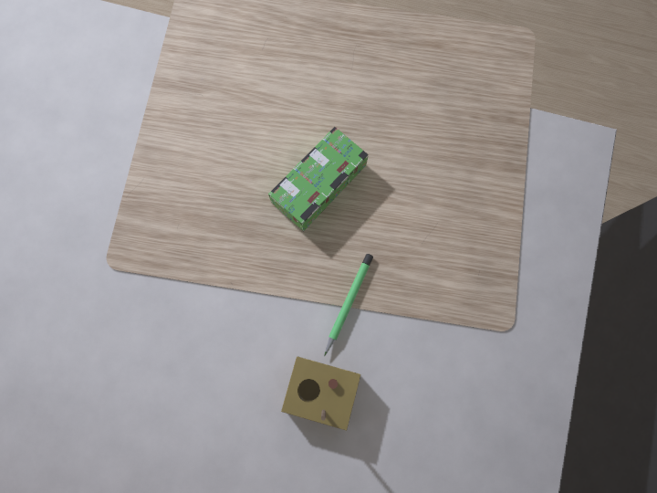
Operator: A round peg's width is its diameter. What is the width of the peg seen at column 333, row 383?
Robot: Approximately 10 mm.
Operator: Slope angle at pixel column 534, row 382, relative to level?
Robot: Approximately 0 deg.
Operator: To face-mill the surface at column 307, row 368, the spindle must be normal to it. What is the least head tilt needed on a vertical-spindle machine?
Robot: Approximately 0 deg.
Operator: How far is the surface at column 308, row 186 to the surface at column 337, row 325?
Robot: Approximately 164 mm.
